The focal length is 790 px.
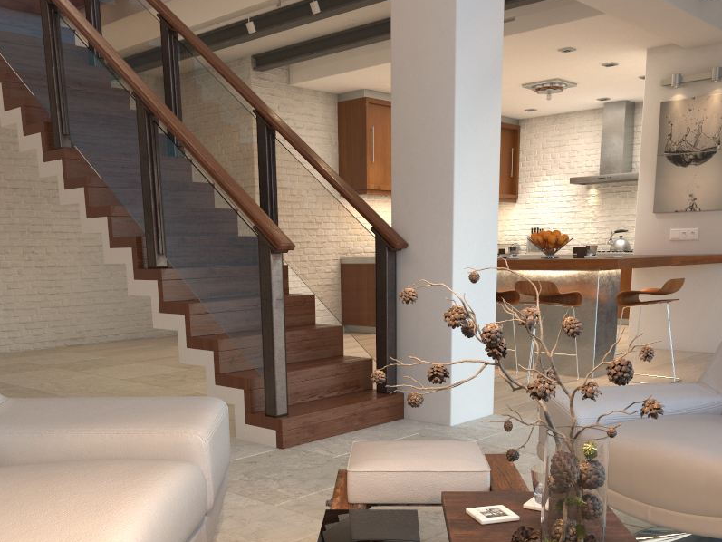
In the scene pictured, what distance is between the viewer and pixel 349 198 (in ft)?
16.0

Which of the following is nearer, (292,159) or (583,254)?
(292,159)

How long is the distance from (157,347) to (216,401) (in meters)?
6.34

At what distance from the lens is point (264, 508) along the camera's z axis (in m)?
3.05

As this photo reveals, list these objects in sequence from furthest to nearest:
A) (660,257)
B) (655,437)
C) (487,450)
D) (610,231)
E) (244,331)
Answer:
1. (610,231)
2. (660,257)
3. (244,331)
4. (487,450)
5. (655,437)

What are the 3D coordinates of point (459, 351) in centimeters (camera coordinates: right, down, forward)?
(57, 46, 457)

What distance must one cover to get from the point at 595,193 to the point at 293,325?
7.37m

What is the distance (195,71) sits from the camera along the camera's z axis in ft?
19.3

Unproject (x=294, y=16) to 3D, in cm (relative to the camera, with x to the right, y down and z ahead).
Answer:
(-57, -211, 733)

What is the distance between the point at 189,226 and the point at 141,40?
237cm

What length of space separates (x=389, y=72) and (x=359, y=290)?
178 inches

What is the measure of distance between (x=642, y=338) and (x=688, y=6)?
3.01 meters

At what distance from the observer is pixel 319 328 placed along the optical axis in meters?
4.92

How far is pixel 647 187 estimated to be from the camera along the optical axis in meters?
8.07

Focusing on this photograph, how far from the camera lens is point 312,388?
452 centimetres

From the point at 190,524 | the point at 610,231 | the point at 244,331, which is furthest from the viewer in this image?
the point at 610,231

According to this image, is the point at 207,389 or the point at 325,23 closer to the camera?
the point at 207,389

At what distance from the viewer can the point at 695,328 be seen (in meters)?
7.72

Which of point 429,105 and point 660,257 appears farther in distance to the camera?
point 660,257

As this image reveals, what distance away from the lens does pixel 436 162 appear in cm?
457

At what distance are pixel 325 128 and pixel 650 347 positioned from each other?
8.76m

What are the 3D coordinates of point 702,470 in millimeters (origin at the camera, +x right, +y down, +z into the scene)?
(948, 546, 2143)

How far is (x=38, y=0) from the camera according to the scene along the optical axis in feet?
18.0
